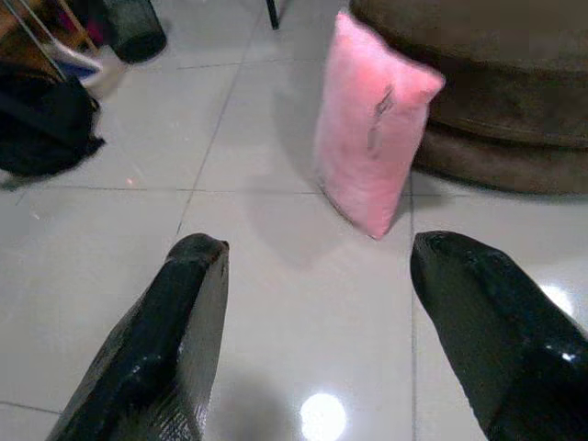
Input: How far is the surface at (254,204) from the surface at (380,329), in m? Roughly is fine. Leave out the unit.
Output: 0.42
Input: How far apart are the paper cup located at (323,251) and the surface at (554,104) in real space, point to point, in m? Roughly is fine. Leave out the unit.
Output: not in frame
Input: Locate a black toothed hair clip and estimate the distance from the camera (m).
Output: no black toothed hair clip visible
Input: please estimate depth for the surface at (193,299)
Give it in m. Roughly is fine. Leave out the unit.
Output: 0.07
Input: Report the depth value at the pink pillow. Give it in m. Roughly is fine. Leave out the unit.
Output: 0.66
